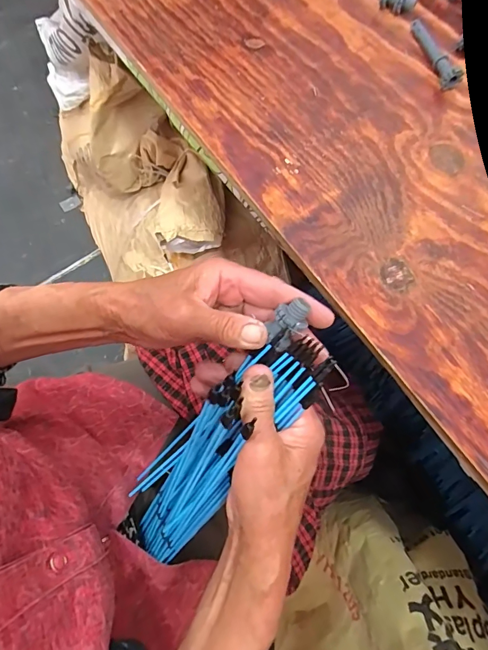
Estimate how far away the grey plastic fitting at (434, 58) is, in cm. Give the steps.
Opposite edges: (415, 19), (453, 87)
True size ≈ 8.2 cm
Size in pixels = √((453 − 415)² + (87 − 19)²) = 78 px
Focal length ≈ 400 px
Distance = focal length × true size ÷ size in pixels = 400 × 8.2 ÷ 78 = 42.1 cm
